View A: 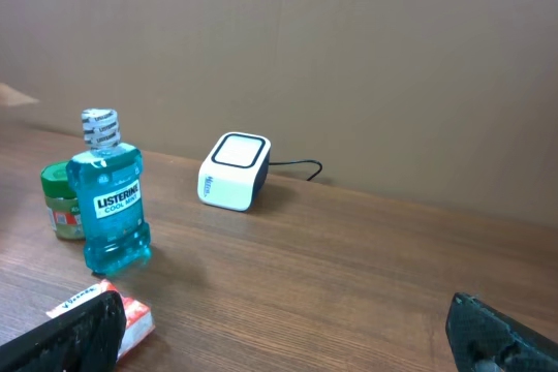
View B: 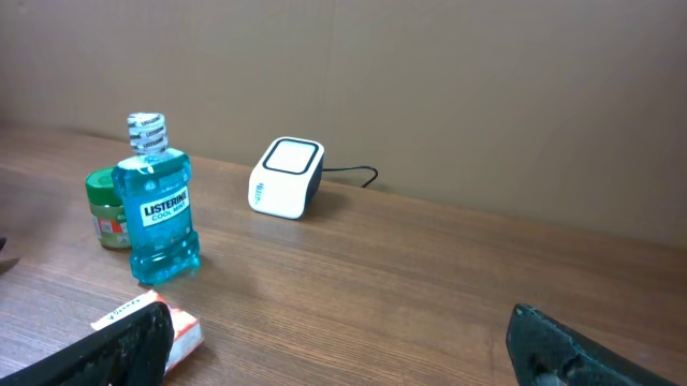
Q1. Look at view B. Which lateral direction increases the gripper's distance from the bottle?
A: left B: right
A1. B

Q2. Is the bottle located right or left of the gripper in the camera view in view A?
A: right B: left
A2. B

